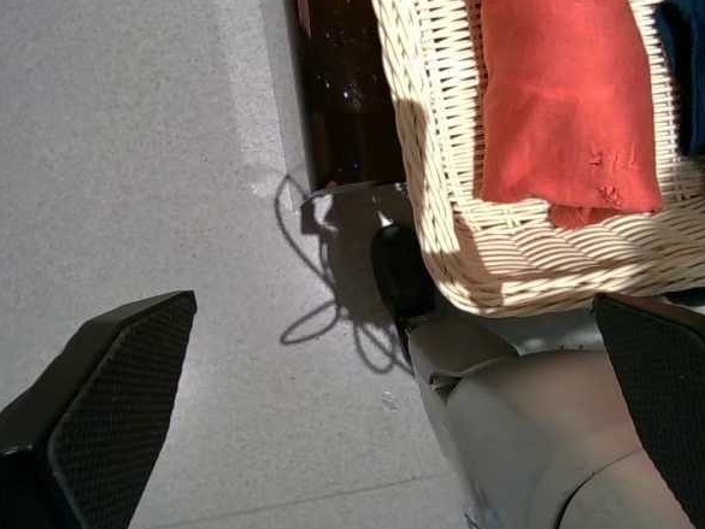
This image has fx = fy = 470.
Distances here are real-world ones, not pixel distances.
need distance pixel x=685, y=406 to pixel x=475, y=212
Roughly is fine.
Somewhere around 0.19 metres.
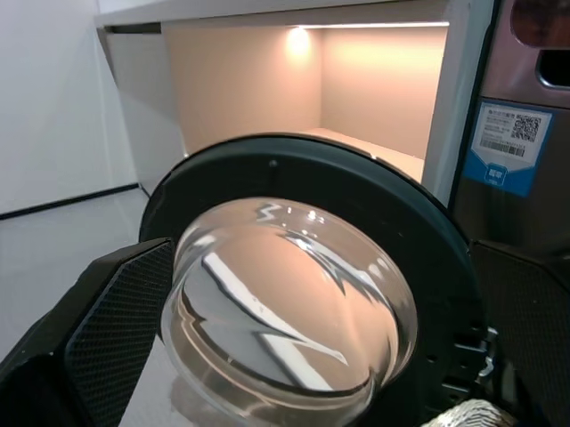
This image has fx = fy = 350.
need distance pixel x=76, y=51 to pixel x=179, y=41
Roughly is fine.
Somewhere around 0.71 metres.
